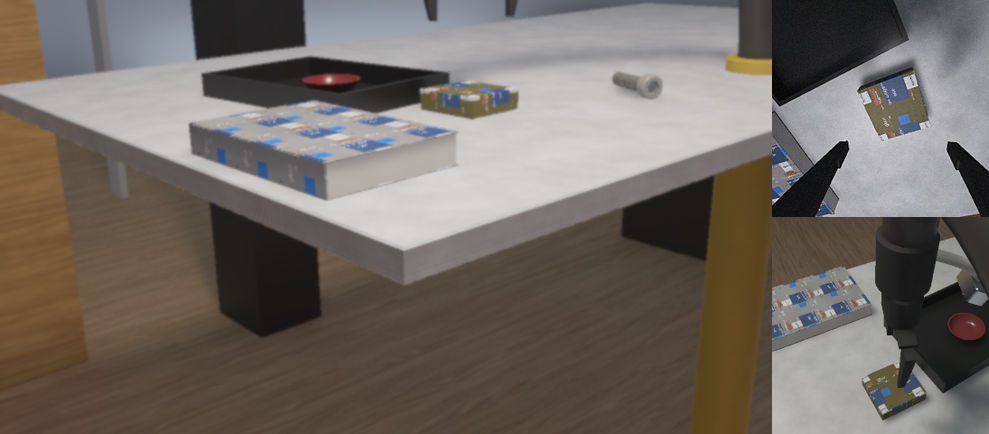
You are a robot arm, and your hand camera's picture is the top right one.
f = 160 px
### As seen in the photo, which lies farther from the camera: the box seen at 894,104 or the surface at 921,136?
The surface at 921,136.

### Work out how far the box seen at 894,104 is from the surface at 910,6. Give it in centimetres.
Approx. 12.4 centimetres.

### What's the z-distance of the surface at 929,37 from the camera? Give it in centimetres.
Approx. 21.1 centimetres.

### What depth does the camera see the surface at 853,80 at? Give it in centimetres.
Approx. 24.5 centimetres.

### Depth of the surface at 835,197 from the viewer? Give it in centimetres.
Approx. 34.6 centimetres.

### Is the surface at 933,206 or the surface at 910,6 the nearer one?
The surface at 910,6.

